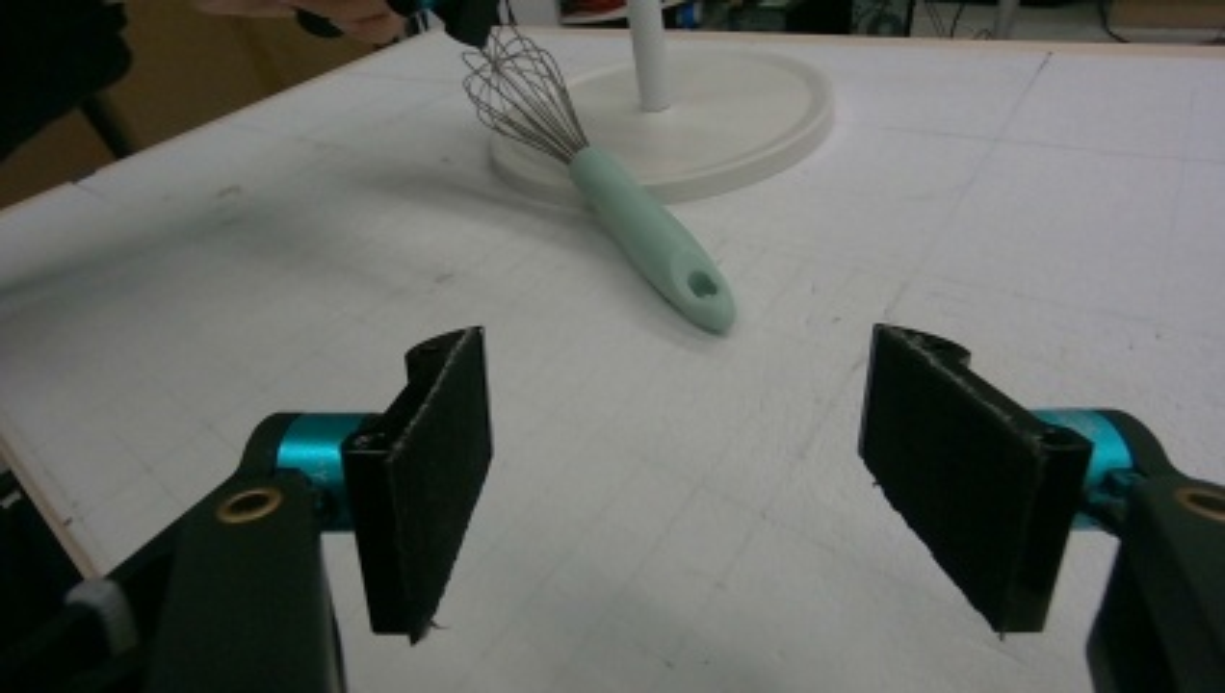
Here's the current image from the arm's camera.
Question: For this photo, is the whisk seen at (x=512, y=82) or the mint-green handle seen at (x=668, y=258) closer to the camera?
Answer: the mint-green handle

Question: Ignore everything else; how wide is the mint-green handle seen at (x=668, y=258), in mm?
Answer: 25 mm

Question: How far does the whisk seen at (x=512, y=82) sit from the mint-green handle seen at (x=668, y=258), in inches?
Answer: 13 in

